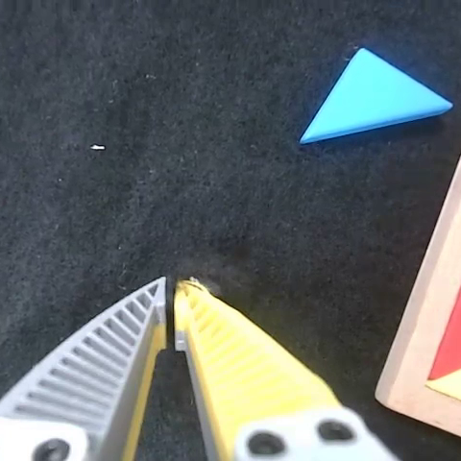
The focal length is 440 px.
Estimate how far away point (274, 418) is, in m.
0.076
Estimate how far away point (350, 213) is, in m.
0.142
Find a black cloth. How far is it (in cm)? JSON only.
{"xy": [36, 228], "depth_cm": 14.2}
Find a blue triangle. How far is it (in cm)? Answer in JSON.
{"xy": [373, 95], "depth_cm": 13.7}
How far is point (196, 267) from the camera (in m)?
0.141
